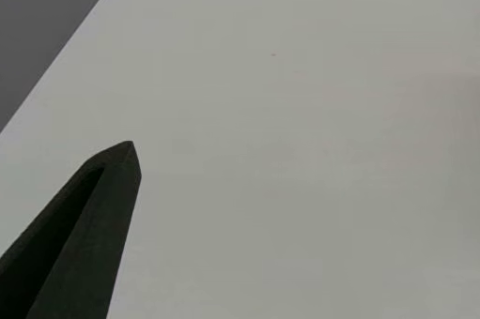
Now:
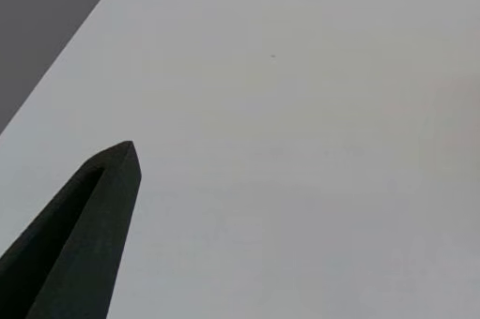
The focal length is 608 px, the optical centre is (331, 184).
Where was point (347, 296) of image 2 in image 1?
[348, 297]
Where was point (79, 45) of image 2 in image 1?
[79, 43]
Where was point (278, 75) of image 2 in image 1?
[279, 74]
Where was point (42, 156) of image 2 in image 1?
[42, 155]
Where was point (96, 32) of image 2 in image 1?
[96, 30]
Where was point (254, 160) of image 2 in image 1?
[254, 160]
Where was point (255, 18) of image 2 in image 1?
[256, 16]
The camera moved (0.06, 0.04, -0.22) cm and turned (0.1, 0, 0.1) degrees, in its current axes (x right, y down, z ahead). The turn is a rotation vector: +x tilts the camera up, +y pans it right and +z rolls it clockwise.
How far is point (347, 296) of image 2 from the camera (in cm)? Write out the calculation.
Same point in image 1: (348, 297)
Lens distortion: small
With the camera's turn undone = (348, 297) rotated by (-0.1, 0, -0.1) degrees = (348, 298)
Disparity in y = 298 - 296 = 2 px, too small to triangulate
Estimated depth ≈ 33.8 cm
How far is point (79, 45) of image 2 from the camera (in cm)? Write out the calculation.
Same point in image 1: (79, 43)
Lens distortion: small
With the camera's turn undone = (79, 43) rotated by (-0.1, 0, -0.1) degrees = (79, 45)
Disparity in x = 79 - 79 = 0 px, too small to triangulate
Estimated depth ≈ 50.0 cm
